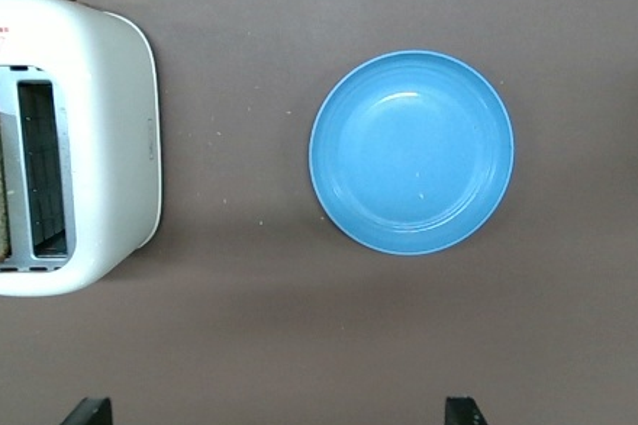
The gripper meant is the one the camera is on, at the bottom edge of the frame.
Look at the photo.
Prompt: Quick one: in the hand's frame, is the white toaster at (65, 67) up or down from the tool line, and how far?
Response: Move the gripper 5 inches up.

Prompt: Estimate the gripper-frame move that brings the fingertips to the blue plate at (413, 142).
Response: It's 4 inches right, 3 inches up and 16 inches forward in the gripper's frame.

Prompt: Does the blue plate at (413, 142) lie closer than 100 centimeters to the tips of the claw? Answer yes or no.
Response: yes

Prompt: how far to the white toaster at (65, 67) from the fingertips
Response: I'd put it at 12 inches.

